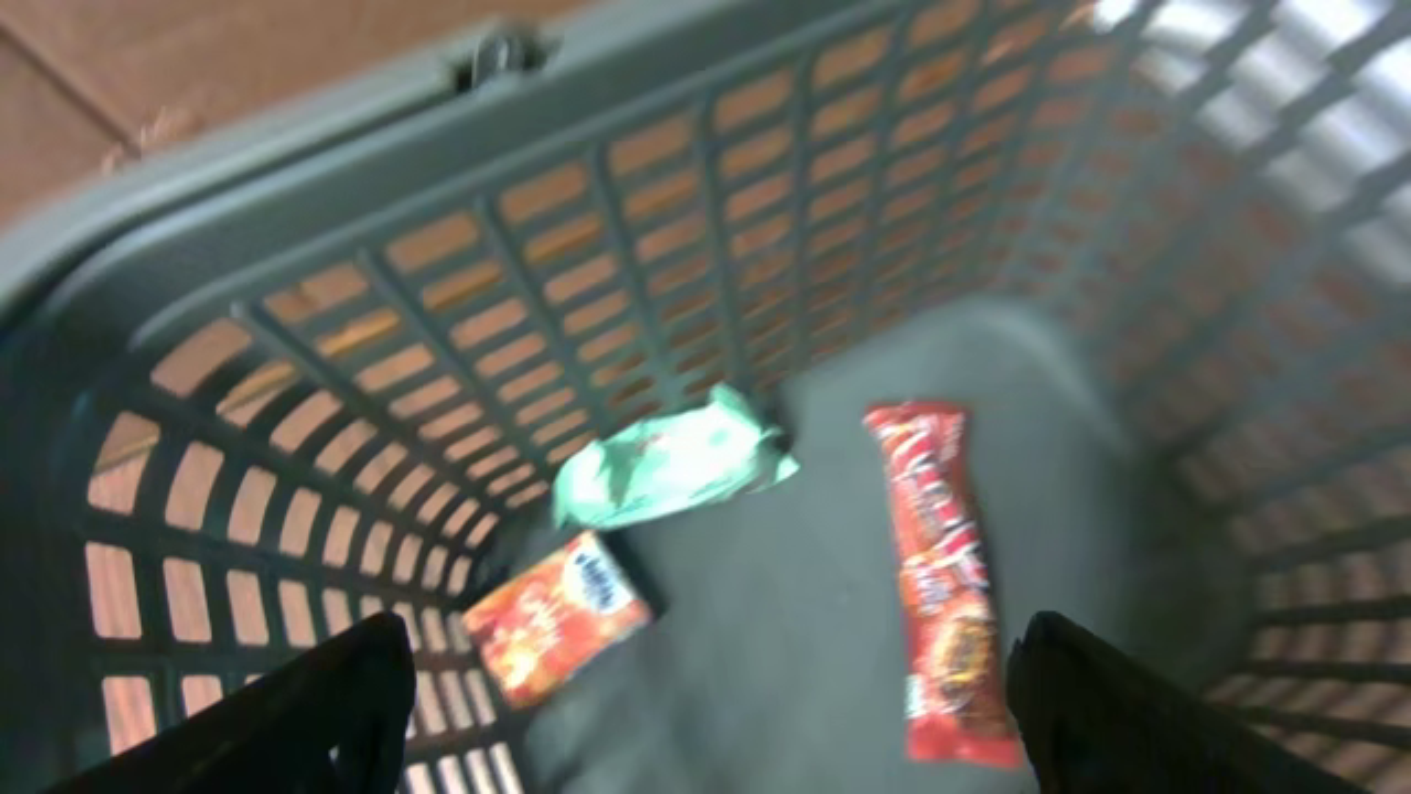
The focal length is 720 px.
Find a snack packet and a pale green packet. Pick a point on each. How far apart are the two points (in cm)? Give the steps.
Snack packet: pixel (565, 609), depth ≈ 34.0 cm
Pale green packet: pixel (688, 459), depth ≈ 35.0 cm
Difference across the image ≈ 9.1 cm
Depth difference = 35.0 - 34.0 = 1.0 cm
Distance = sqrt(difference across the image^2 + depth difference^2) = sqrt(9.1^2 + 1.0^2) = 9.2 cm
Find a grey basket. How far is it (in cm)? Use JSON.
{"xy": [457, 267], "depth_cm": 22.8}
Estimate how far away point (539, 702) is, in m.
0.354
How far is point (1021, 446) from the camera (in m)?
0.388
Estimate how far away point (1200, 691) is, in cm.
32.4
